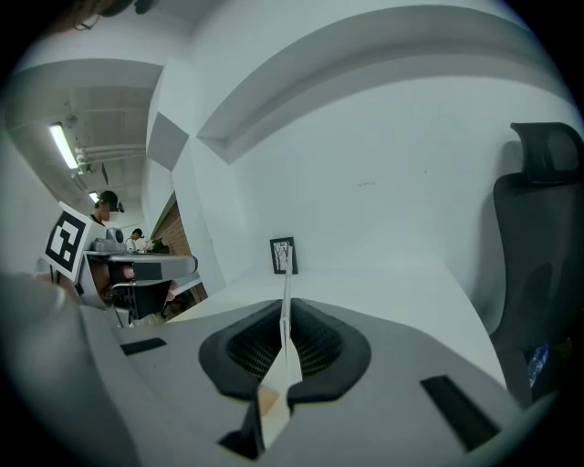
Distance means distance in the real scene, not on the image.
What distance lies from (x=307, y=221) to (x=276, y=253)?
199mm

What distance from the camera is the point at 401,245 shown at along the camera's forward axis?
13.98 inches

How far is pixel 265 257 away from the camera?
2.210 ft

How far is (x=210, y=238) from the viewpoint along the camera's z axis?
560 mm

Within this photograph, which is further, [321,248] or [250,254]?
[250,254]

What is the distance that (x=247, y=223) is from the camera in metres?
0.685

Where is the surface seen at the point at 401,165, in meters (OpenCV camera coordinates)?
(0.315, -0.185, 0.304)

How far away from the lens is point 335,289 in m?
0.389

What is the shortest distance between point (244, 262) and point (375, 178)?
661 mm

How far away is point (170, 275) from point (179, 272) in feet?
0.040

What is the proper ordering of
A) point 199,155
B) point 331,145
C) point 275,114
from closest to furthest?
point 331,145
point 275,114
point 199,155

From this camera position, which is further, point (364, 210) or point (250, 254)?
point (250, 254)

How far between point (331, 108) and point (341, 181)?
0.252 m

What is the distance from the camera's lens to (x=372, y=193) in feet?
1.209

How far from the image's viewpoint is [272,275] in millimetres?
592

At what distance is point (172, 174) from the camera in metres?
0.720

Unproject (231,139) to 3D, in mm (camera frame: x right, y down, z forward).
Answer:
(-305, -482, 611)

